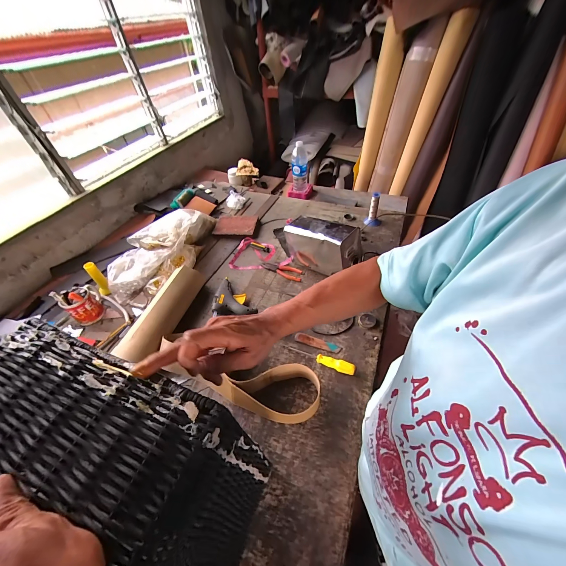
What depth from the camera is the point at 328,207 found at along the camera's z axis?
1219 mm

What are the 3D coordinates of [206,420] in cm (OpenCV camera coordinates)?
(-6.6, 11.7, 21.4)

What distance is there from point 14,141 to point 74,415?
1.26 metres

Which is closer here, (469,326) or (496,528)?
(496,528)

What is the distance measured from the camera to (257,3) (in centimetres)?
148.5

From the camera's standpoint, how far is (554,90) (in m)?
1.06

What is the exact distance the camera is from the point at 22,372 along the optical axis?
0.841 ft

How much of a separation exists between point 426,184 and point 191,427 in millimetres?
1771

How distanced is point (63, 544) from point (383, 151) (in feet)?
6.44

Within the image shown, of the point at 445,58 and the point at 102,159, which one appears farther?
the point at 445,58

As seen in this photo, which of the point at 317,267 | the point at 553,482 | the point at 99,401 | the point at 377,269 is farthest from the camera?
the point at 317,267

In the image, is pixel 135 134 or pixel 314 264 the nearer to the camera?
pixel 314 264

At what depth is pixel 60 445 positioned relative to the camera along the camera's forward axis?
20.9 centimetres

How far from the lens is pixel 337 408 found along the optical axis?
0.60 metres

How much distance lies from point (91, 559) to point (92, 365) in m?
0.16

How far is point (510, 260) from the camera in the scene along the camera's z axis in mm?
223

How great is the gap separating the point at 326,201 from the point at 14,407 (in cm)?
125.6

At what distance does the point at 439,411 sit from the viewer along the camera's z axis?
251 mm

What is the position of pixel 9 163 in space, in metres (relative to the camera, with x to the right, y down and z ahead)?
(-1.046, -0.455, 0.959)

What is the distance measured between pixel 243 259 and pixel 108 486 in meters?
0.85

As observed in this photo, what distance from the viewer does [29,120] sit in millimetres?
920

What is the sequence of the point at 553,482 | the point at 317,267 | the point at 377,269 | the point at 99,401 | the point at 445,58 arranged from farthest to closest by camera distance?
the point at 445,58 → the point at 317,267 → the point at 377,269 → the point at 99,401 → the point at 553,482

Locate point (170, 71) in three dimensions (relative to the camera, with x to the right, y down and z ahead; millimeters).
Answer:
(-711, -1338, 1592)
